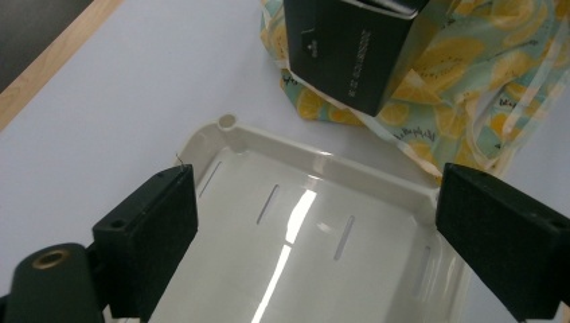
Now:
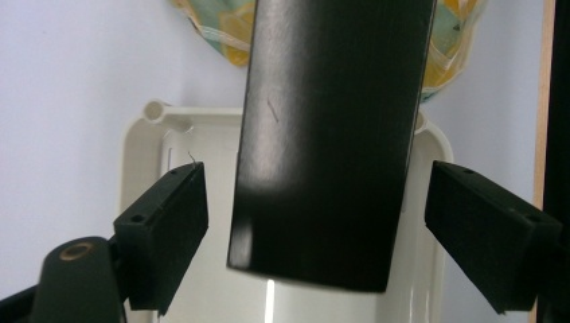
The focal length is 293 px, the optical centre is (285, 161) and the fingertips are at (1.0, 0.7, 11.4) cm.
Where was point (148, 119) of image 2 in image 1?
[220, 125]
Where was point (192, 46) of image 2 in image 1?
[276, 96]
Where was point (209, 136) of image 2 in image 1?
[256, 163]
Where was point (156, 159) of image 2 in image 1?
[204, 167]
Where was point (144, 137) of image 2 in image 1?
[207, 142]
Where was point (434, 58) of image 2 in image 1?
[475, 158]
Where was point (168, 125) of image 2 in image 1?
[229, 141]
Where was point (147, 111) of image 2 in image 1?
[221, 120]
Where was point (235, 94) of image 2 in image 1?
[293, 140]
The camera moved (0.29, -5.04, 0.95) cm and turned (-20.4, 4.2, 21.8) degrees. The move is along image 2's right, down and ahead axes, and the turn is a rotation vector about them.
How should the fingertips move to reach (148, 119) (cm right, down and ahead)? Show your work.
In image 1: (220, 125)
Lens distortion: small
With the camera's turn undone = (220, 125) rotated by (20.4, -4.2, -21.8) degrees = (158, 46)
Parallax in y = 46 - 119 = -73 px
Pixels from centre = 46 - 161 = -115 px
Depth = (focal length * move down - pixels from centre * move ahead) / parallax = (293 * (-5.04) - (-115) * 0.95) / (-73) = (-1476.72 - (-109.25)) / (-73) = -1367.47 / (-73) = 18.7 cm
Right of the camera = (x - centre x) * depth / focal length = (148 - 285) * 18.7 / 293 = -8.7 cm
Down from the camera = (y - centre y) * depth / focal length = (119 - 161) * 18.7 / 293 = -2.7 cm
From the fingertips = (right, down, depth) - fingertips = (-8.7, -2.7, 18.7) - (1.0, 0.7, 11.4) = (-9.7, -3.4, 7.3) cm
Between the fingers? no
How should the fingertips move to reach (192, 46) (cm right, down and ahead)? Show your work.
In image 1: (276, 96)
Lens distortion: small
With the camera's turn undone = (276, 96) rotated by (20.4, -4.2, -21.8) degrees = (202, -12)
Parallax in y = -12 - 46 = -58 px
Pixels from centre = -12 - 161 = -173 px
Depth = (focal length * move down - pixels from centre * move ahead) / parallax = (293 * (-5.04) - (-173) * 0.95) / (-58) = (-1476.72 - (-164.35)) / (-58) = -1312.37 / (-58) = 22.6 cm
Right of the camera = (x - centre x) * depth / focal length = (192 - 285) * 22.6 / 293 = -7.2 cm
Down from the camera = (y - centre y) * depth / focal length = (46 - 161) * 22.6 / 293 = -8.9 cm
From the fingertips = (right, down, depth) - fingertips = (-7.2, -8.9, 22.6) - (1.0, 0.7, 11.4) = (-8.2, -9.6, 11.2) cm
Between the fingers? no
